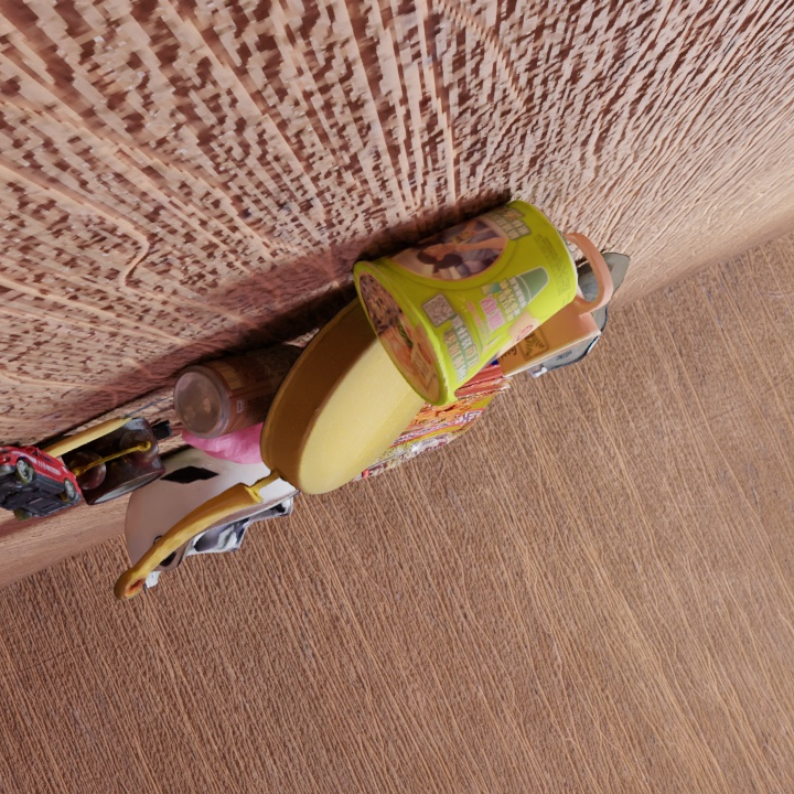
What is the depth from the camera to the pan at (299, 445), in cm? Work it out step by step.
Edge pixels: (362, 304), (116, 597)
Physical size across the line of sight ~ 30.8 cm
Size in the image = sqrt((362 - 116)**2 + (597 - 304)**2) = 383 px
Focal length ~ 1010 px
Depth = focal length * physical size / size in the image = 1010 * 30.8 / 383 = 81.2 cm
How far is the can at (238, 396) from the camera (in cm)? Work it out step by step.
Edge pixels: (174, 385), (300, 354)
Physical size across the line of sight ~ 10.3 cm
Size in the image = sqrt((300 - 174)**2 + (385 - 354)**2) = 130 px
Depth = focal length * physical size / size in the image = 1010 * 10.3 / 130 = 80.0 cm
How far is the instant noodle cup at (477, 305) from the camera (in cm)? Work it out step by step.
Edge pixels: (379, 342), (574, 264)
Physical size across the line of sight ~ 14.2 cm
Size in the image = sqrt((574 - 379)**2 + (342 - 264)**2) = 210 px
Depth = focal length * physical size / size in the image = 1010 * 14.2 / 210 = 68.3 cm
